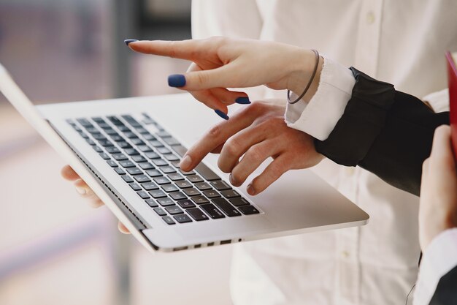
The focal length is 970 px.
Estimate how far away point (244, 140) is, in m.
0.962
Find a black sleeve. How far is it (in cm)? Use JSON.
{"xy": [383, 133], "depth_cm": 96.0}
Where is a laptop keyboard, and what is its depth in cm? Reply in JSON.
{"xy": [160, 170], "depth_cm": 100.0}
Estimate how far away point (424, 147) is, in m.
0.952
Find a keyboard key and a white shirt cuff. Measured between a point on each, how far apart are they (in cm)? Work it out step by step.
Keyboard key: pixel (225, 207), depth ≈ 92.9 cm
White shirt cuff: pixel (323, 102), depth ≈ 94.3 cm
Gap across the image ≈ 13.8 cm
Depth gap = 94.3 − 92.9 = 1.4 cm
Straight-line distance = √(gap across the image² + depth gap²) = √(13.8² + 1.4²) = 13.9 cm
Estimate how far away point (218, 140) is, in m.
0.989
